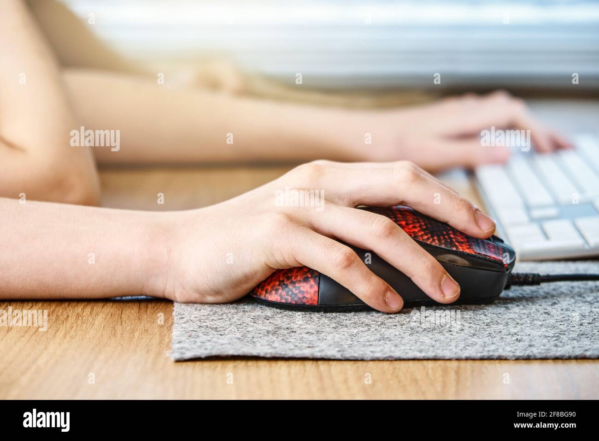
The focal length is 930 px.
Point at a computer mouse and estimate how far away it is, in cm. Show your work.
Position in the image: (433, 238)
Endpoints: (250, 294), (514, 253)
Apparent span = √((514 - 250)² + (294 - 253)²) = 267 px
Physical span ≈ 11.8 cm
Depth = focal length · physical span / apparent span = 930 · 11.8 / 267 = 41.1 cm
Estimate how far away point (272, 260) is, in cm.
40.6
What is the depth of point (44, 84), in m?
0.48
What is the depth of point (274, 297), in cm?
41.4
